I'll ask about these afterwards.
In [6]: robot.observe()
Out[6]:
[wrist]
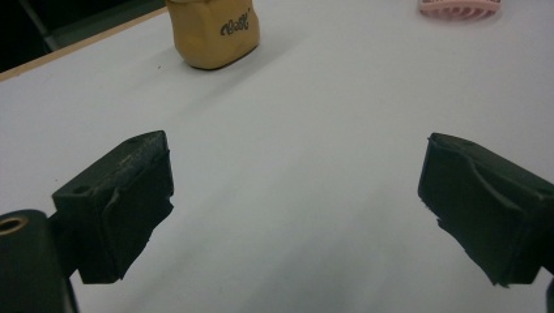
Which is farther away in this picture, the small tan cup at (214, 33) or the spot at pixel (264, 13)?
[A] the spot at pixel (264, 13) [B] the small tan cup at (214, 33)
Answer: A
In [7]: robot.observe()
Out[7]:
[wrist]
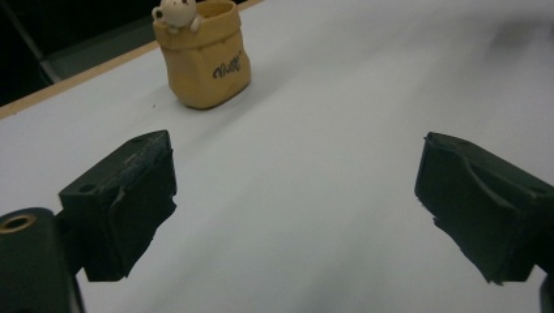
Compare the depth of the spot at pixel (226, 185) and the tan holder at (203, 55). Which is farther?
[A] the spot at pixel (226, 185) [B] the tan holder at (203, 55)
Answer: B
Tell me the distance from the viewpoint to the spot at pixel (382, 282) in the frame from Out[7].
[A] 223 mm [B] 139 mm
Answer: B
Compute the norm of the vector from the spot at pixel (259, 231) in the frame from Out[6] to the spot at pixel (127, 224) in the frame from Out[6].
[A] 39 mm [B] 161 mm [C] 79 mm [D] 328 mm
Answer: C
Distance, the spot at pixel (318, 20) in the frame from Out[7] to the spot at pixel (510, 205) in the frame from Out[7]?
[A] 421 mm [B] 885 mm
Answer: A
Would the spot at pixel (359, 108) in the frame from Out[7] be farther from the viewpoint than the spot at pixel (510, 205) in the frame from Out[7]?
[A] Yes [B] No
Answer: A
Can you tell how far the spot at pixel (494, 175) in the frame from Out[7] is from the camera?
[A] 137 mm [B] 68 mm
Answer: B
